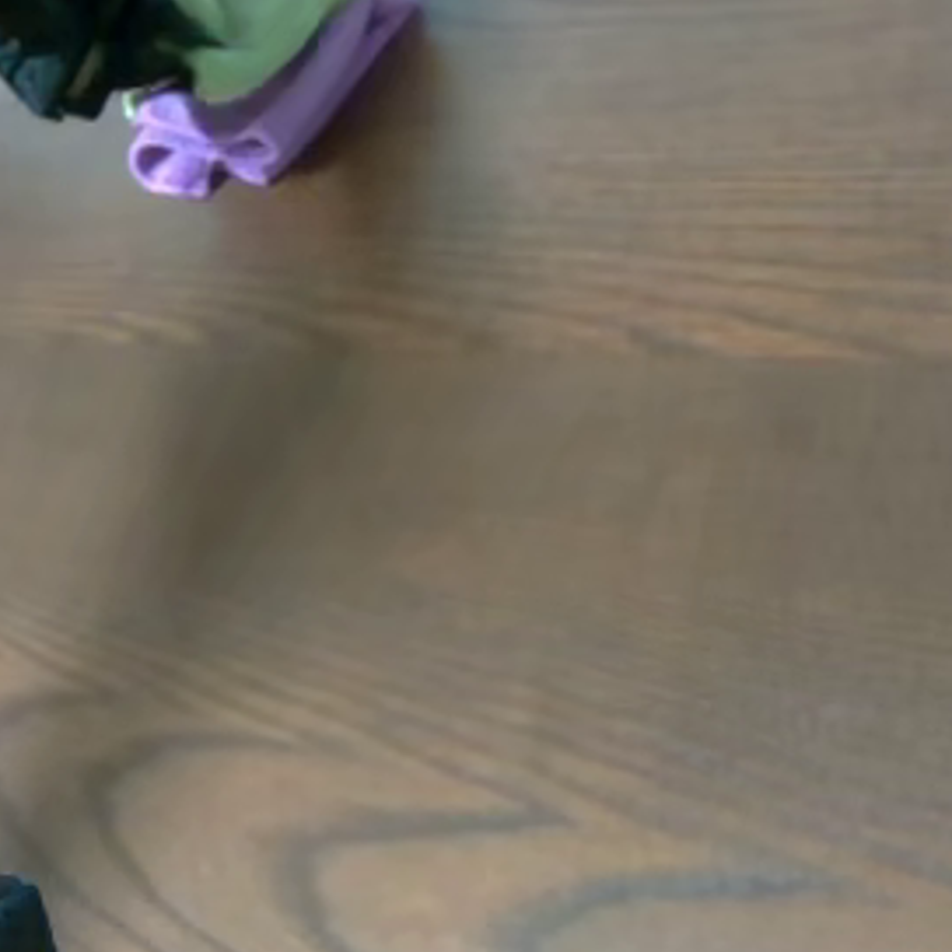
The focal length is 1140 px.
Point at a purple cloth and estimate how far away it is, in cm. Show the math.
Position in the image: (236, 141)
Endpoints: (135, 177), (376, 56)
Apparent size = sqrt((376 - 135)^2 + (177 - 56)^2) = 270 px
Actual size: about 15.1 cm
Distance = focal length * actual size / apparent size = 1140 * 15.1 / 270 = 63.8 cm
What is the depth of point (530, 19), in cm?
59.1
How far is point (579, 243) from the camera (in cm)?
48.9
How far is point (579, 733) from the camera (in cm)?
37.1
